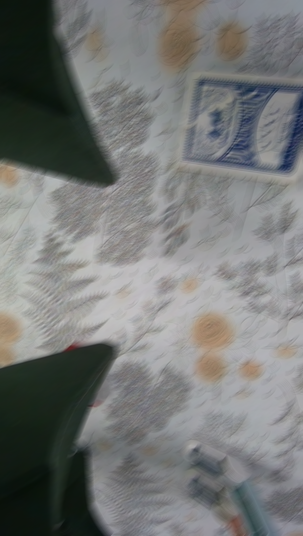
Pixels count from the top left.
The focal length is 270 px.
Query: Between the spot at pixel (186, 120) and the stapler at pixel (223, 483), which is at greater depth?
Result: the stapler at pixel (223, 483)
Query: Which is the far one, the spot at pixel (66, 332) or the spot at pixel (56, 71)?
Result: the spot at pixel (66, 332)
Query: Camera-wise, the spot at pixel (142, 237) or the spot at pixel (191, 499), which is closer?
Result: the spot at pixel (142, 237)
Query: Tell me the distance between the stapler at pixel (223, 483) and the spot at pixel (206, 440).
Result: 4.3 cm
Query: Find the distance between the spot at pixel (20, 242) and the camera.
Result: 28.3 cm
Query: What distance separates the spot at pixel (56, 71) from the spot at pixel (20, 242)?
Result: 24.7 cm
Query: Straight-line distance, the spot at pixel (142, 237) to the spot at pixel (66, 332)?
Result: 14.1 cm
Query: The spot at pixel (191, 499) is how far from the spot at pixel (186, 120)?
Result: 41.7 cm
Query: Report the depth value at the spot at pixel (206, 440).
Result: 30.1 cm
